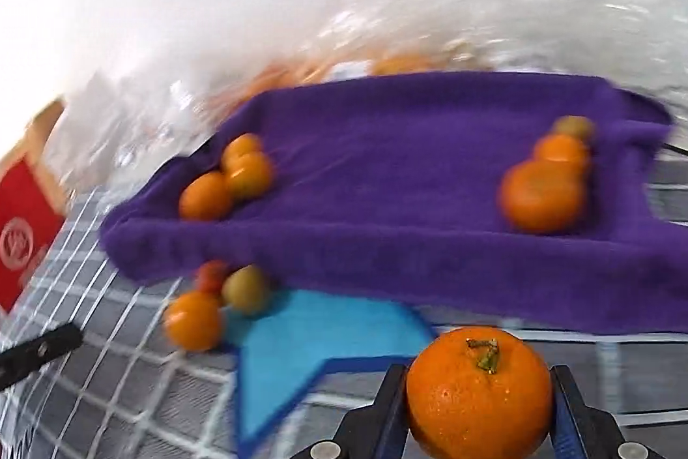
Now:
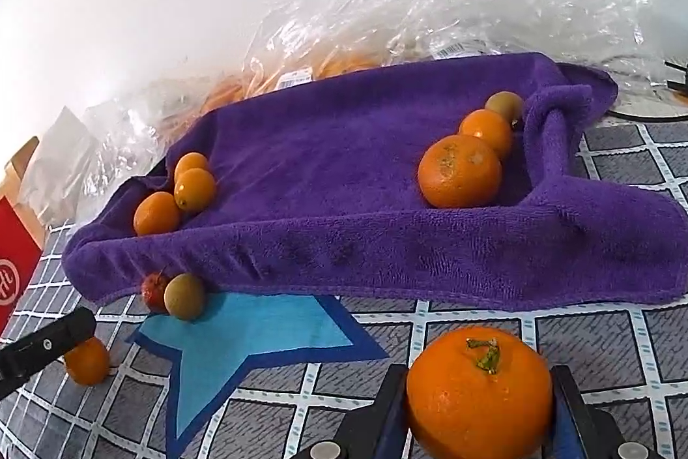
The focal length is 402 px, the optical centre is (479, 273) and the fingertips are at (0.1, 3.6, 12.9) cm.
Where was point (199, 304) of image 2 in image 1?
[263, 300]
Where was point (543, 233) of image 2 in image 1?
[628, 268]
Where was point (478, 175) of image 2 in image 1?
[564, 204]
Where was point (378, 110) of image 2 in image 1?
[446, 116]
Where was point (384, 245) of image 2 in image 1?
[470, 262]
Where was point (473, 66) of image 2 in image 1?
[541, 84]
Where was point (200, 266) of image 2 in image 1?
[269, 262]
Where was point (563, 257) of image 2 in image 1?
[641, 290]
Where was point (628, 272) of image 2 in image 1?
out of view
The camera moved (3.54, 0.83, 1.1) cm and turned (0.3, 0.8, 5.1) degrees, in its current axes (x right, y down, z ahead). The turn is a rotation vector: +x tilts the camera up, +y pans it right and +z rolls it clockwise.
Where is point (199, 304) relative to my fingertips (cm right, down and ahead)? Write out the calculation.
In image 1: (263, 300)
Lens distortion: too large to triangulate
Depth by eye ≈ 17.4 cm
Right of the camera ≈ -14.8 cm
Down from the camera ≈ 1.6 cm
From the fingertips = (right, down, depth) − fingertips = (-14.8, 1.6, 17.4) − (0.1, 3.6, 12.9) = (-14.9, -2.0, 4.5) cm
If I closed now, would that point be between the fingertips? no
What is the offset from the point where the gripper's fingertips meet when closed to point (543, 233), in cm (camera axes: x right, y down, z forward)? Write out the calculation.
In image 1: (628, 268)
Lens distortion: too large to triangulate
Depth by eye ≈ 14.2 cm
Right of the camera = (x − centre x) × depth ÷ focal length = (543 − 479) × 14.2 ÷ 402 = 2.3 cm
Down from the camera = (y − centre y) × depth ÷ focal length = (233 − 273) × 14.2 ÷ 402 = -1.4 cm
From the fingertips = (right, down, depth) − fingertips = (2.3, -1.4, 14.2) − (0.1, 3.6, 12.9) = (2.2, -5.0, 1.3) cm
If I closed now, would that point be between the fingertips? no
